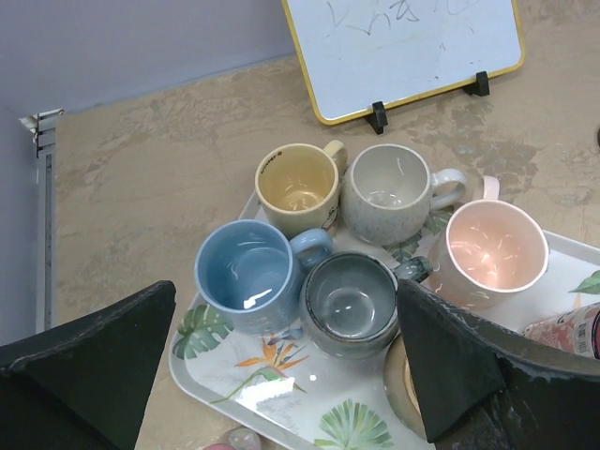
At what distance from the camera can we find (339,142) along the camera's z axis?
15.06 inches

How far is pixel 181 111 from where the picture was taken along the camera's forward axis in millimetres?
528

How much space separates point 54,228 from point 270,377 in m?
0.34

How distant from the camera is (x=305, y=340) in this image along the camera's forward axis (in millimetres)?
379

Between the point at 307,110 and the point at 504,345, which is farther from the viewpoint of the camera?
the point at 307,110

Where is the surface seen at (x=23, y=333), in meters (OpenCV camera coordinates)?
(-0.324, 0.121, 0.416)

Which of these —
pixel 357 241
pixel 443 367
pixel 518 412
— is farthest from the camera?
pixel 357 241

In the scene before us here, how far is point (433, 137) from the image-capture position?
1.573 feet

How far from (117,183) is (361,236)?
33.2 centimetres

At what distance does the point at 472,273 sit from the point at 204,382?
301mm

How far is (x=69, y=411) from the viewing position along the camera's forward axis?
3.21 inches

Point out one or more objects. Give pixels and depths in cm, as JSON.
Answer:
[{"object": "light blue cup", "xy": [246, 272], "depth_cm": 40.0}]

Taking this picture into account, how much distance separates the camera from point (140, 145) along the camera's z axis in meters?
0.51

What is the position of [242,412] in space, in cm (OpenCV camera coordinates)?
(-6.1, 18.0, 35.3)

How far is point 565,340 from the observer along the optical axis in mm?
281

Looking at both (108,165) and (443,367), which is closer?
(443,367)

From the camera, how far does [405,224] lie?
0.35m

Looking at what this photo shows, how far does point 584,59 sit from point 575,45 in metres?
0.03
